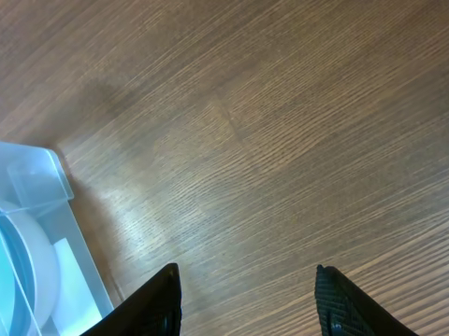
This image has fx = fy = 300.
In the hand cam, gripper up or down to aim squarely at the container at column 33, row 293? -> Down
What lateral correction lines the TCP up with the container? Round it. -> 22cm to the left
how far forward must the claw go to be level with the container
Round it. -> 15cm
